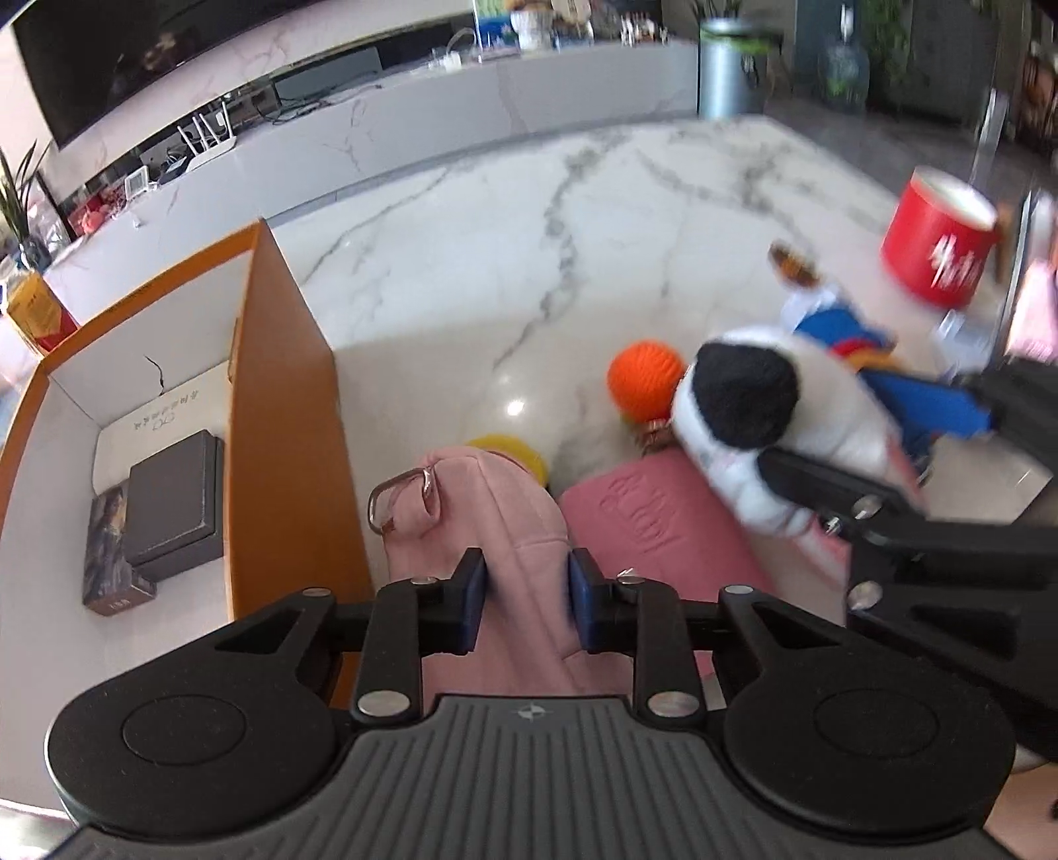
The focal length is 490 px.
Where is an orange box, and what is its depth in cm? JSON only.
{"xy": [278, 424], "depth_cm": 17.9}
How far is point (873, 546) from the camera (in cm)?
9.6
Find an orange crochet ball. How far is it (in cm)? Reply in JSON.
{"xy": [645, 378], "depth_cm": 22.9}
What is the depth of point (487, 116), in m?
1.416
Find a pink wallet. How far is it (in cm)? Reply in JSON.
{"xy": [655, 523], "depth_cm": 20.8}
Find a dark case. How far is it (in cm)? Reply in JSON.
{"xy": [176, 503], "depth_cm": 22.7}
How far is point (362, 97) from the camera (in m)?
1.231
